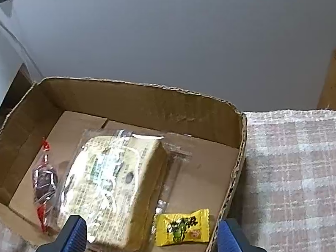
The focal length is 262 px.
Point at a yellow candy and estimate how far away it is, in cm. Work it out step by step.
Position in the image: (182, 226)
Edges: (181, 213), (183, 243)
Apparent size = sqrt((183 - 181)**2 + (243 - 213)**2) = 30 px
Real size ~ 2.6 cm
Depth = focal length * real size / apparent size = 262 * 2.6 / 30 = 22.7 cm
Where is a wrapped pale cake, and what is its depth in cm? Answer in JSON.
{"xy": [115, 183], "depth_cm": 22.8}
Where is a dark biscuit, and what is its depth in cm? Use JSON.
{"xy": [44, 183], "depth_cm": 24.7}
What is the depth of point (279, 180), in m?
0.23
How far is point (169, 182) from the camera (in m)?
0.25
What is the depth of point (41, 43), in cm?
69.1
